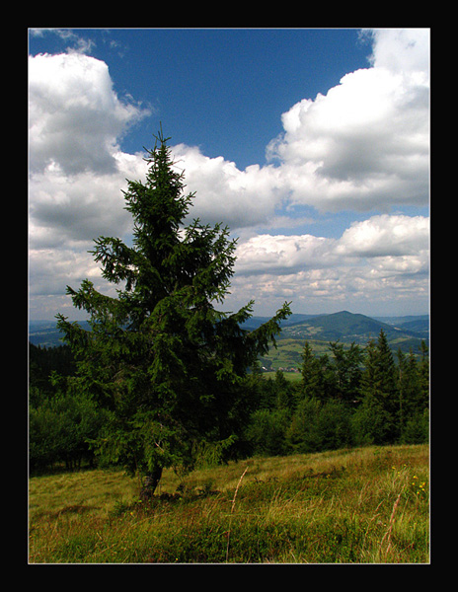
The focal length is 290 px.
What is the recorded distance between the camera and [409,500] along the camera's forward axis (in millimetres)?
5418

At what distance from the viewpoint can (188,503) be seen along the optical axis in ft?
19.2

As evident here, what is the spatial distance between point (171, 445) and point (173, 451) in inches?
5.5

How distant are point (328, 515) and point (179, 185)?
8.67 meters

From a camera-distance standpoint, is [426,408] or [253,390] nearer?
[253,390]

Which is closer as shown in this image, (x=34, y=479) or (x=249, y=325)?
(x=249, y=325)

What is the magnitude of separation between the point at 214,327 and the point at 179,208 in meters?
3.63

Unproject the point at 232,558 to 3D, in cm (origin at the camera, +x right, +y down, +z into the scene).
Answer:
(4, 342, 374)

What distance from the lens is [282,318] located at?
7.63m

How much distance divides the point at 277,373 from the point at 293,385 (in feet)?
30.3

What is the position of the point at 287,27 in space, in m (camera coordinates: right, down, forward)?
(0.88, -4.03, 4.30)

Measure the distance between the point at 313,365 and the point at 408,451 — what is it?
122 feet

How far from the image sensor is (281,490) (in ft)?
21.0

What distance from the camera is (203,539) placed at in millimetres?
3861

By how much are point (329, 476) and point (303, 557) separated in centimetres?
461

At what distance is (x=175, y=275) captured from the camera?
841 cm

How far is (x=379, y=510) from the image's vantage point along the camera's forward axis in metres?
5.05

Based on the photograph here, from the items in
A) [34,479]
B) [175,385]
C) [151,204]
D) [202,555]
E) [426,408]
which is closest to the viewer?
[202,555]

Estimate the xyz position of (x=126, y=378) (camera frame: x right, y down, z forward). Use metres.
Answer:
(-2.63, 2.12, 7.39)

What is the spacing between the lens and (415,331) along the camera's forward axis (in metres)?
59.6

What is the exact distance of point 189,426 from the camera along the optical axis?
302 inches

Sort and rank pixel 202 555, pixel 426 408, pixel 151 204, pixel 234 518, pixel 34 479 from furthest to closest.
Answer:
1. pixel 426 408
2. pixel 34 479
3. pixel 151 204
4. pixel 234 518
5. pixel 202 555

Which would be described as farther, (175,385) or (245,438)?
(245,438)
